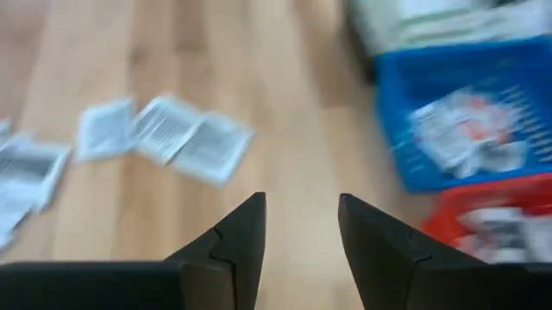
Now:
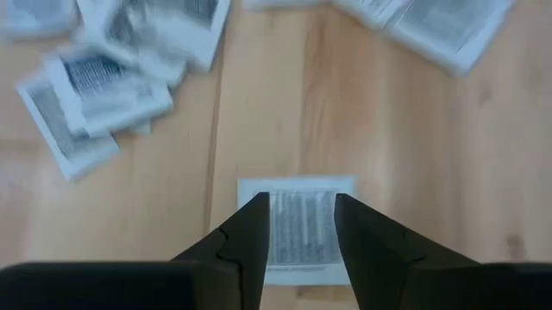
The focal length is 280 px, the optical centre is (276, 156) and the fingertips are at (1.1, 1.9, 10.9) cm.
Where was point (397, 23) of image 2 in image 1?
[179, 158]
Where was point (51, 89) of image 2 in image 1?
out of view
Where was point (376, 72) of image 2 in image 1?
[165, 193]
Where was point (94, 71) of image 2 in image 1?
out of view
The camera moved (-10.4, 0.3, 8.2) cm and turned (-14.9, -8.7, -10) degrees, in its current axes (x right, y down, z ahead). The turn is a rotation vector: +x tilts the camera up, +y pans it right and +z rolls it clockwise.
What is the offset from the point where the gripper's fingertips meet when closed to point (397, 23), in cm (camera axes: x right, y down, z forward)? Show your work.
In image 1: (179, 158)
Lens distortion: small
Without the rotation = (179, 158) rotated by (14.9, 8.7, 10) degrees = (229, 72)
Disparity in x = 229 − 397 = -168 px
Pixels from centre = 229 − 276 = -47 px
Depth = (focal length × move right − pixels from centre × move ahead) / disparity = (280 × (-10.4) − (-47) × 8.2) / (-168) = (-2912 − (-385.4)) / (-168) = -2526.6 / (-168) = 15.0 cm
Right of the camera = (x − centre x) × depth / focal length = (397 − 276) × 15.0 / 280 = 6.5 cm
Down from the camera = (y − centre y) × depth / focal length = (23 − 156) × 15.0 / 280 = -7.1 cm
From the fingertips = (right, down, depth) − fingertips = (6.5, -7.1, 15.0) − (1.1, 1.9, 10.9) = (5.4, -9.0, 4.1) cm
Between the fingers? no
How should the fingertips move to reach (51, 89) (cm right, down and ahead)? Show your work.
In image 1: out of view, so can't triangulate
Depth ≈ 15.1 cm
Right of the camera ≈ -12.3 cm
Down from the camera ≈ -3.7 cm
From the fingertips = (right, down, depth) − fingertips = (-12.3, -3.7, 15.1) − (1.1, 1.9, 10.9) = (-13.4, -5.6, 4.2) cm
Between the fingers? no
